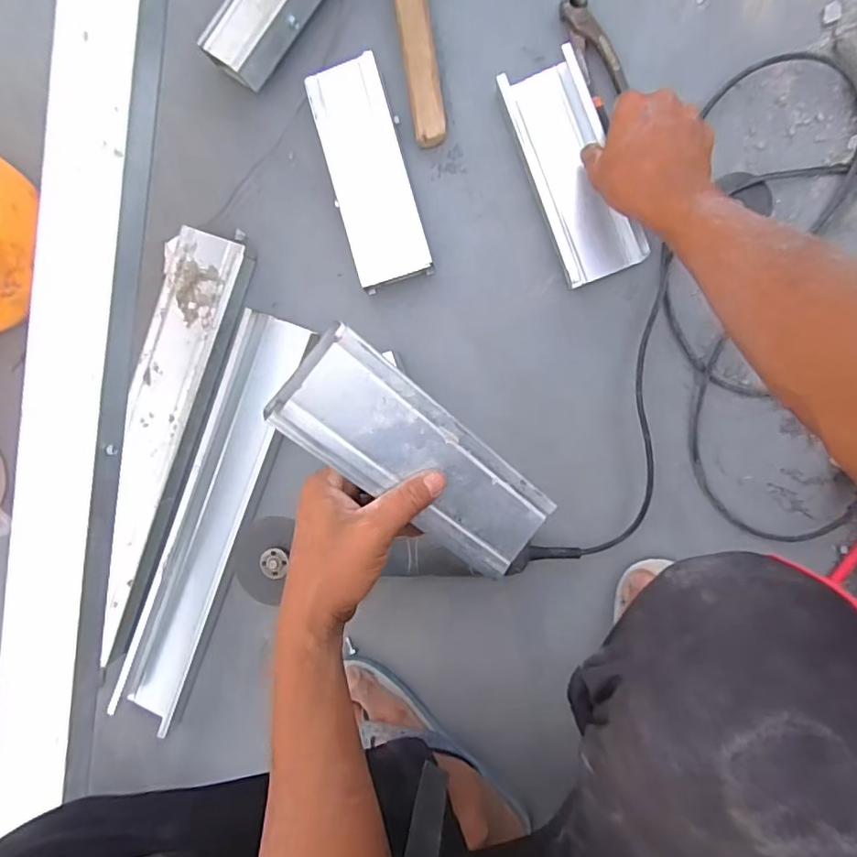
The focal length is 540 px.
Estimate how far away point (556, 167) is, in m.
0.524
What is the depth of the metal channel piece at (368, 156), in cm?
57.1
